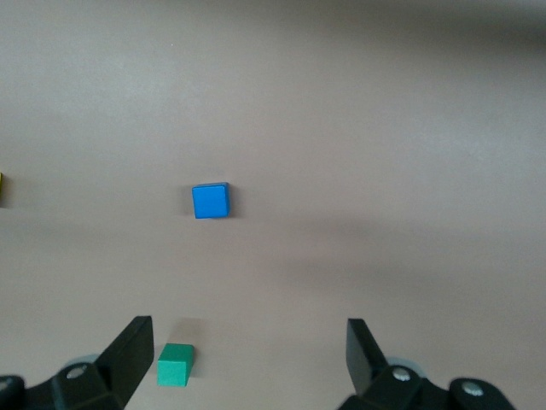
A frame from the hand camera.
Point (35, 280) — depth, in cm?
It's 56.4 centimetres away.

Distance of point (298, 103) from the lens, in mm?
Roughly 528 millimetres from the viewpoint.

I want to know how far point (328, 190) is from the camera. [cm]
I'd say 55.6 centimetres.

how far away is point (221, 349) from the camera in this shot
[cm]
It's 60.3 centimetres away.

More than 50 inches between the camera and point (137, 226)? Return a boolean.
False

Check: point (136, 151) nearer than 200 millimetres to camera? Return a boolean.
False

